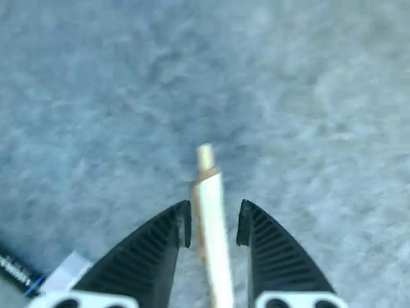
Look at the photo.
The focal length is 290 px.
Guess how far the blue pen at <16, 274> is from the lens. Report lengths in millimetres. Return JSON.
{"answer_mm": 136}
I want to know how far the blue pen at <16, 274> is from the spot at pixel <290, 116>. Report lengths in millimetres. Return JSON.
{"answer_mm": 149}
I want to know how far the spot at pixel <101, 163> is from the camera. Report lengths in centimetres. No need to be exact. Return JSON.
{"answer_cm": 14}
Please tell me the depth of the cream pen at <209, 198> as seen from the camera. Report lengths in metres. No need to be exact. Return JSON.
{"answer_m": 0.14}
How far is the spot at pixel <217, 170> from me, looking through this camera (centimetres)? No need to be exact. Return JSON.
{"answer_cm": 14}
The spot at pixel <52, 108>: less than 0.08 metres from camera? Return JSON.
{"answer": false}
